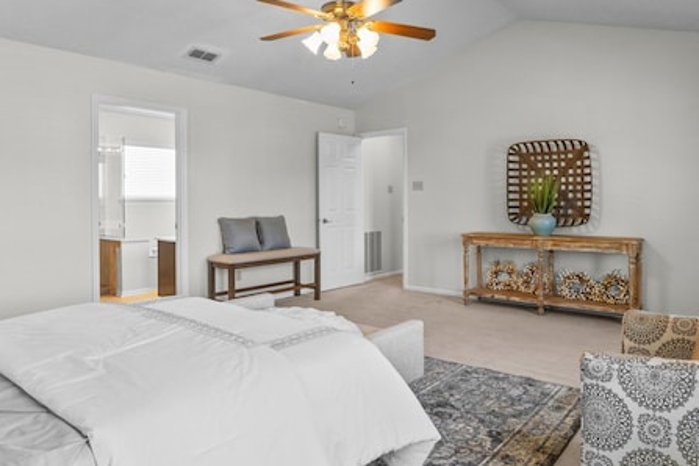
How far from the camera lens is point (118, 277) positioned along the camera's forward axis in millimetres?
6326

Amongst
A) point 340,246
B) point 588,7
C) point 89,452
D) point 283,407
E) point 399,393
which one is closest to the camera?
point 89,452

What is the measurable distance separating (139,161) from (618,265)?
5.73 meters

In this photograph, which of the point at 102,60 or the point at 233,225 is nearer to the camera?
the point at 102,60

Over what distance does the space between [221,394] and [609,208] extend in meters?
4.35

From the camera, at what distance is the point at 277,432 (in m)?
1.69

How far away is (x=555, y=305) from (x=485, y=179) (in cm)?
158

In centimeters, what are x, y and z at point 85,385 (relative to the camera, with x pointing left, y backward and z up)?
(79, -165, -46)

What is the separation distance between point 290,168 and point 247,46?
5.73 feet

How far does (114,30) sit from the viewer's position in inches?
163

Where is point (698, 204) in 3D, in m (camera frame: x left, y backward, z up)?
(-3.14, -4.25, 0.26)

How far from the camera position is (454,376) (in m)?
3.23

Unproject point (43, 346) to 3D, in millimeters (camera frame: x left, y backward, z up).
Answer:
(1100, -1983, -404)

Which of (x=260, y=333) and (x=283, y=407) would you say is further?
(x=260, y=333)

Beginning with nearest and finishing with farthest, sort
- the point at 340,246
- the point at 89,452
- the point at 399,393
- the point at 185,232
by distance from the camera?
the point at 89,452
the point at 399,393
the point at 185,232
the point at 340,246

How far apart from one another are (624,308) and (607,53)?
96.4 inches

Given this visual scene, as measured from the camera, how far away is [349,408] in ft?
6.22

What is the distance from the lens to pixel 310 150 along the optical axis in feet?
20.8

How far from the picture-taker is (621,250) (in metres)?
4.40

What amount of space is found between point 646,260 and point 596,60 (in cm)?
200

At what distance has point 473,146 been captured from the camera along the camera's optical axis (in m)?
5.68

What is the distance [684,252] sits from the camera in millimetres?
4347
